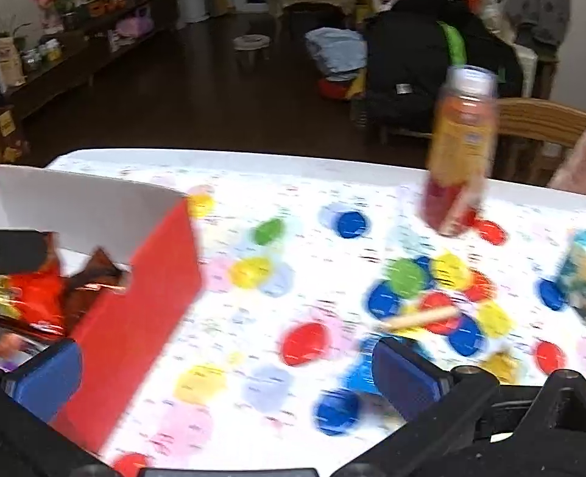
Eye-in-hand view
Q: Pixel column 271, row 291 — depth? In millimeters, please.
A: 440 millimeters
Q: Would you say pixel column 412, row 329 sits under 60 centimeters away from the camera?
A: Yes
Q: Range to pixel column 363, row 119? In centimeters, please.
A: 223.9 centimeters
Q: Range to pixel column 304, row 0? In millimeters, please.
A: 3077 millimeters
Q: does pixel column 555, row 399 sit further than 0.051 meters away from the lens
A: Yes
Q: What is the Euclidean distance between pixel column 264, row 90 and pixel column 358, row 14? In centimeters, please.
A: 140.5 centimeters
